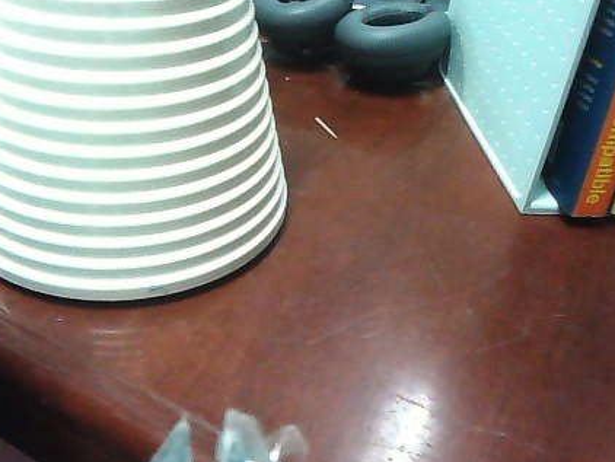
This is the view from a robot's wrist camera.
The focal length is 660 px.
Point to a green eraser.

no green eraser in this image

Point to the white ribbed cone.

120,72

